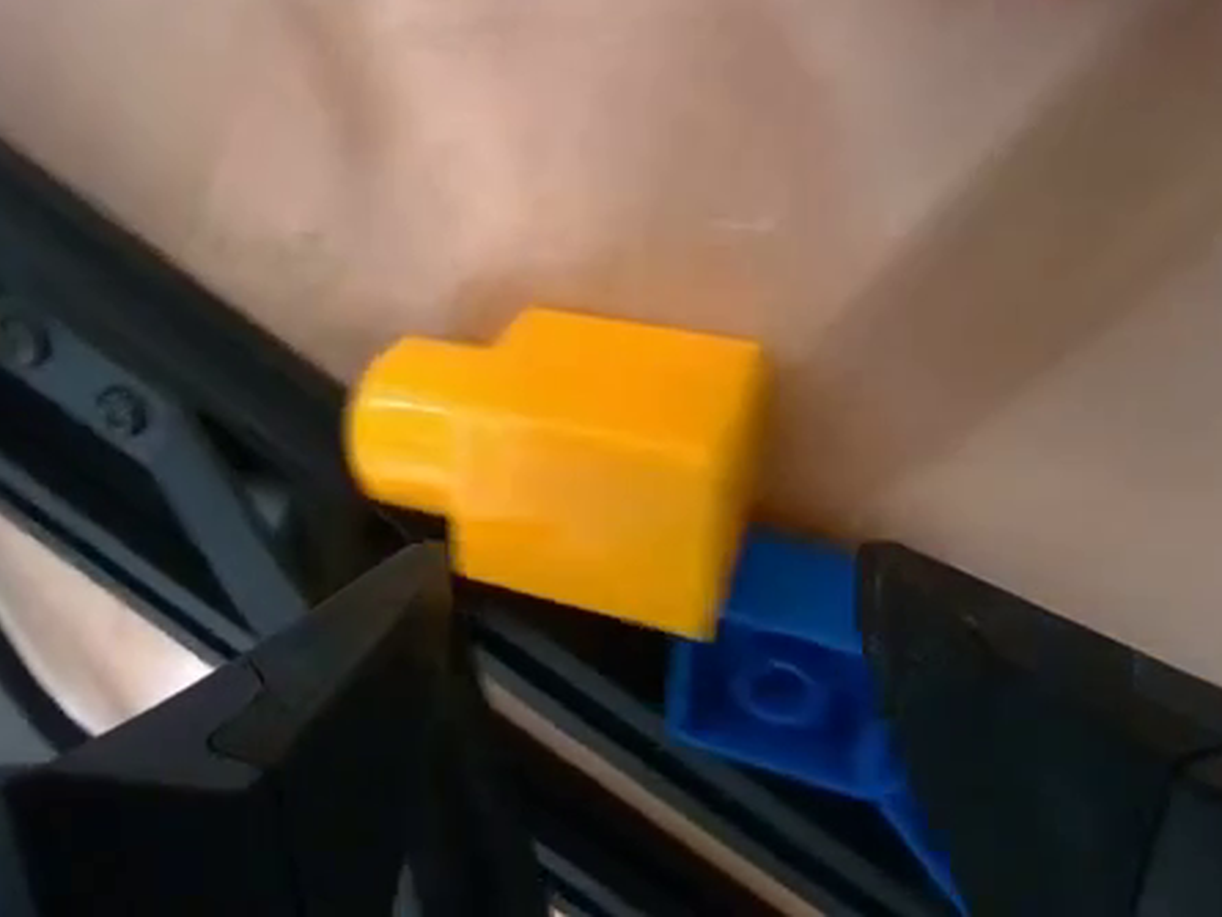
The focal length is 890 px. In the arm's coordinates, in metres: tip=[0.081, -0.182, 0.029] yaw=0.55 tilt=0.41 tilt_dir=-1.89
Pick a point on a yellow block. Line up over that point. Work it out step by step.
Yellow block: pixel (569, 465)
Spot straight below the gripper: (657, 550)
Gap right in the image ≈ -0.012 m
Gap up in the image ≈ 0.010 m
Image right, in the arm's axes = (cos(yaw), sin(yaw)) = (cos(0.55), sin(0.55)) = (0.853, 0.523)
Image up, in the arm's axes = (-sin(yaw), cos(yaw)) = (-0.523, 0.853)
Move = gap right × image right + gap up × image up = -0.012 × (0.853, 0.523) + 0.010 × (-0.523, 0.853) = (-0.015, 0.002) m
Target = tip + move = (0.081, -0.182) + (-0.015, 0.002) = (0.066, -0.180) m
Distance to move = √((-0.015)² + 0.002²) = 0.015 m
Already lined up (within 0.02 m)? 0.015 < 0.02, so yes
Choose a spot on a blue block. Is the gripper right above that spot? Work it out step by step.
Blue block: pixel (792, 671)
Spot straight below the gripper: (657, 550)
Gap right in the image ≈ 0.020 m
Gap up in the image ≈ -0.029 m
Image right, in the arm's axes = (cos(yaw), sin(yaw)) = (cos(0.55), sin(0.55)) = (0.853, 0.523)
Image up, in the arm's axes = (-sin(yaw), cos(yaw)) = (-0.523, 0.853)
Move = gap right × image right + gap up × image up = 0.020 × (0.853, 0.523) + (-0.029) × (-0.523, 0.853) = (0.032, -0.014) m
Target = tip + move = (0.081, -0.182) + (0.032, -0.014) = (0.113, -0.196) m
Distance to move = √(0.032² + (-0.014)²) = 0.035 m
Lined up (within 0.02 m)? 0.035 ≥ 0.02, so no
